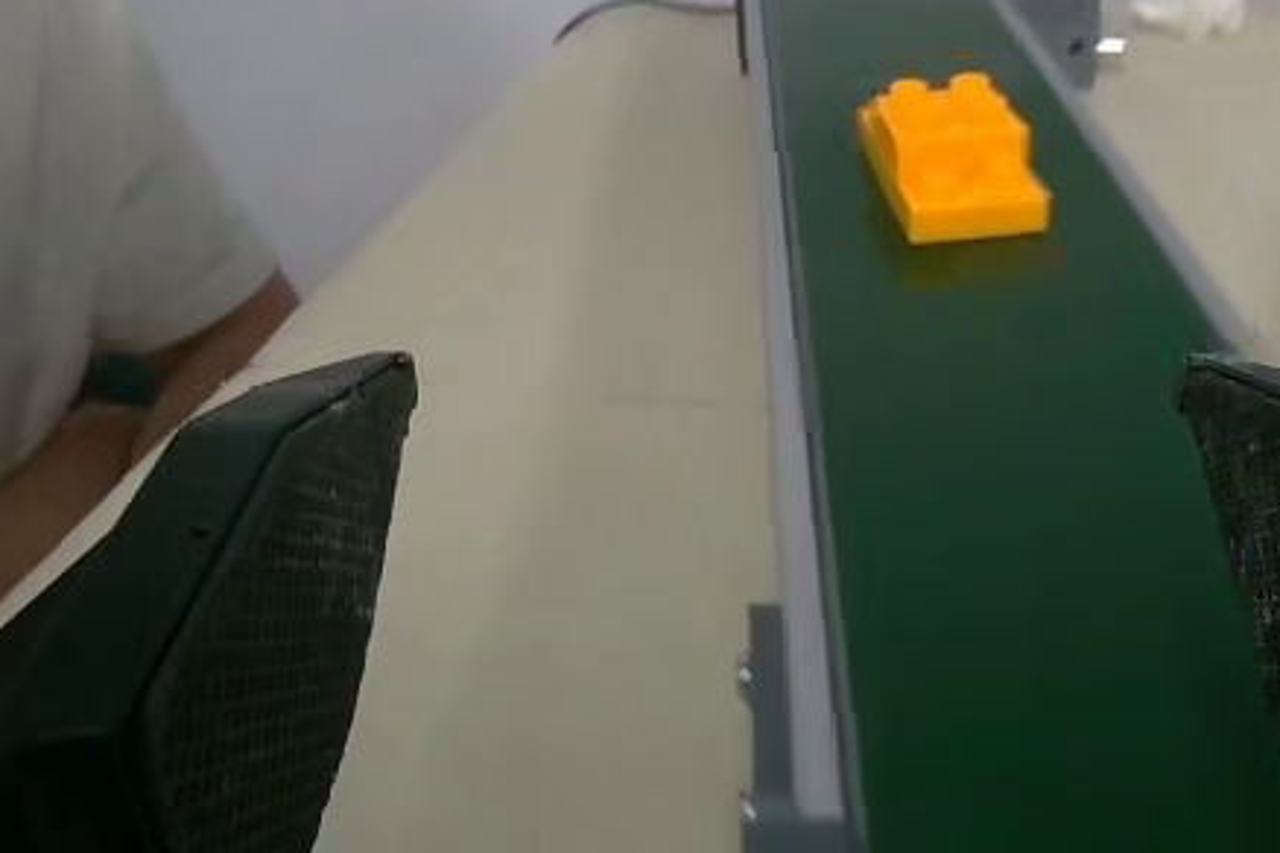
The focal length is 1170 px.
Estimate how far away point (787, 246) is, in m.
0.273
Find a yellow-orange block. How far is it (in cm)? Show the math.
Position in the image: (948, 147)
Opposite edges: (881, 183), (1026, 137)
Size in the image = √((1026 − 881)² + (183 − 137)²) = 152 px
Actual size ≈ 3.5 cm
Distance from the camera = focal length × actual size ÷ size in the image = 1170 × 3.5 ÷ 152 = 26.9 cm
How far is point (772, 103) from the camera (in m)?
0.357
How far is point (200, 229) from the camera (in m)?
0.703
